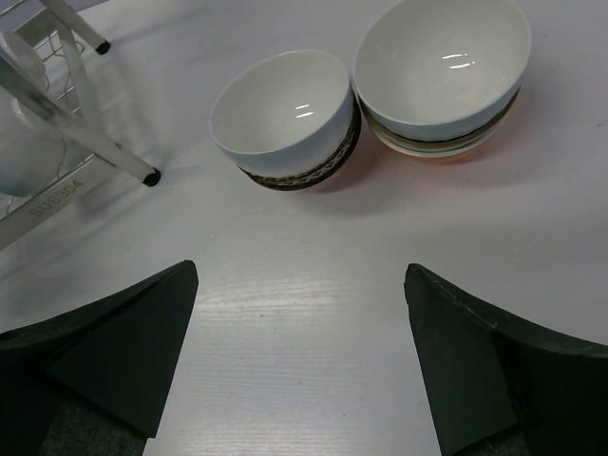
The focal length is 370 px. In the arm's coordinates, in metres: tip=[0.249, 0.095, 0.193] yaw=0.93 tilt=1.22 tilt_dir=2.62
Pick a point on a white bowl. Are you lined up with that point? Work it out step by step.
White bowl: at (440, 66)
Where the gripper would land if lowered straight down: (377, 316)
Offset right in the image ≈ 0.071 m
Offset up in the image ≈ 0.189 m
Image right, in the arm's axes = (cos(yaw), sin(yaw)) = (cos(0.93), sin(0.93)) = (0.598, 0.802)
Image up, in the arm's axes = (-sin(yaw), cos(yaw)) = (-0.802, 0.598)
Move = offset right · image right + offset up · image up = 0.071 · (0.598, 0.802) + 0.189 · (-0.802, 0.598) = (-0.109, 0.170) m
Target = tip + move = (0.249, 0.095) + (-0.109, 0.170) = (0.140, 0.265) m
Distance to move = √((-0.109)² + 0.170²) = 0.202 m
Lined up (within 0.02 m)? 0.202 ≥ 0.02, so no
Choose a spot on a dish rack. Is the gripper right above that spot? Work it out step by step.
Dish rack: at (102, 147)
Where the gripper would land if lowered straight down: (377, 316)
Offset right in the image ≈ -0.253 m
Offset up in the image ≈ 0.162 m
Image right, in the arm's axes = (cos(yaw), sin(yaw)) = (cos(0.93), sin(0.93)) = (0.598, 0.802)
Image up, in the arm's axes = (-sin(yaw), cos(yaw)) = (-0.802, 0.598)
Move = offset right · image right + offset up · image up = -0.253 · (0.598, 0.802) + 0.162 · (-0.802, 0.598) = (-0.281, -0.106) m
Target = tip + move = (0.249, 0.095) + (-0.281, -0.106) = (-0.032, -0.011) m
Distance to move = √((-0.281)² + (-0.106)²) = 0.300 m
Lined up (within 0.02 m)? 0.300 ≥ 0.02, so no
